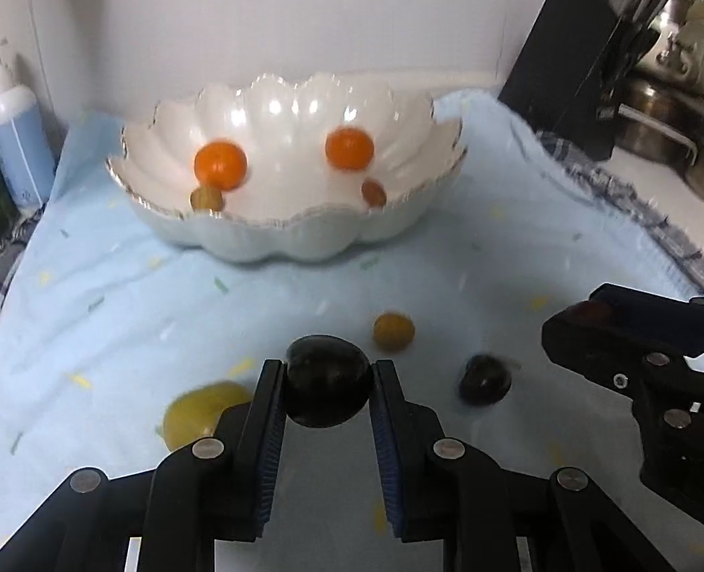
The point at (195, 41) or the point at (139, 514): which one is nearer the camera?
point at (139, 514)

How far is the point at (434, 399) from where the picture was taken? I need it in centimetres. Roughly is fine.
21

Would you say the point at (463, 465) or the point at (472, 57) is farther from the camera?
point at (472, 57)

